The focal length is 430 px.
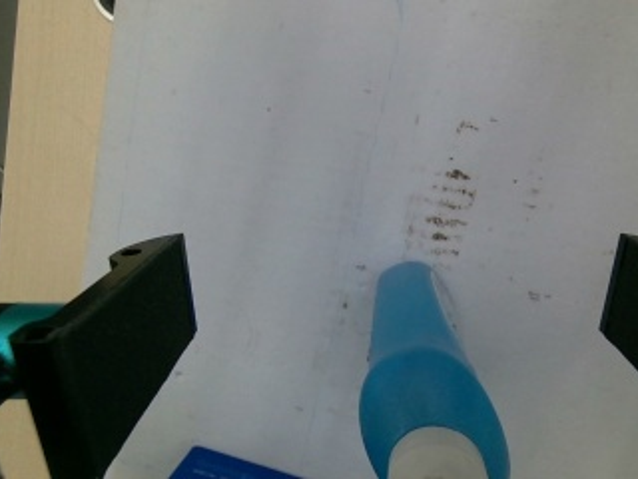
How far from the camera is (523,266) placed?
0.969ft

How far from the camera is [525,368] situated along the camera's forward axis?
0.307 meters

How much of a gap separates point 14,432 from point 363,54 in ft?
1.492

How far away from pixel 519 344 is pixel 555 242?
0.259 feet

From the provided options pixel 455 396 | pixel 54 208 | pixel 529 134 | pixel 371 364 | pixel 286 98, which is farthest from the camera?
pixel 54 208

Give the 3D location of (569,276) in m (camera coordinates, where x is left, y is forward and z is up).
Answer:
(-0.177, 0.291, -0.026)

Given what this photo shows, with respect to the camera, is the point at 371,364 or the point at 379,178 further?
the point at 379,178

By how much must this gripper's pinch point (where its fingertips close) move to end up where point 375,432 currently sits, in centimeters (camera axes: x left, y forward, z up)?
(-0.1, 4.6, -6.8)

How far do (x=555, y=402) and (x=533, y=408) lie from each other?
17 mm

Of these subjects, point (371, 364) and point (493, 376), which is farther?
point (493, 376)

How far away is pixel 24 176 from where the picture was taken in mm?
371

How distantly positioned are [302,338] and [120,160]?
19.1 centimetres

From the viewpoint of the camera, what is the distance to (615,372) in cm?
29.5

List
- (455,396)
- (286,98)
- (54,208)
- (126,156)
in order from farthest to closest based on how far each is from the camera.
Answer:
(54,208)
(126,156)
(286,98)
(455,396)

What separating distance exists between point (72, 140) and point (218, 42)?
0.144 m

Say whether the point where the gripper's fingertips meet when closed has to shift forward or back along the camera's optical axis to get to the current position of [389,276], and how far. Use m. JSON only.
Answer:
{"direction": "forward", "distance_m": 0.179}

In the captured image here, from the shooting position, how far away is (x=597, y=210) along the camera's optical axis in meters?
0.280

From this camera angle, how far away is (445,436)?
139 mm

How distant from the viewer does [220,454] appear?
362 mm

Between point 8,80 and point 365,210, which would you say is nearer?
point 365,210

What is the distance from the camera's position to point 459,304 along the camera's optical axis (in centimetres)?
30.8

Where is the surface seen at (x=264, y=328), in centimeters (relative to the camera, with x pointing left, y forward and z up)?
(4.1, 34.0, -6.9)

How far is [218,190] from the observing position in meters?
0.328

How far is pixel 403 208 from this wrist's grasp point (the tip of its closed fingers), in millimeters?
200

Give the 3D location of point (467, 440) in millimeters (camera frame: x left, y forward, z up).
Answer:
(-49, 139, -67)

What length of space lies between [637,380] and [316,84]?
0.314 metres

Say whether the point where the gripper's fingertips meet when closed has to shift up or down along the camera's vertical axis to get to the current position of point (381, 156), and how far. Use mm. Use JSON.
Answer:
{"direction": "up", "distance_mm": 60}
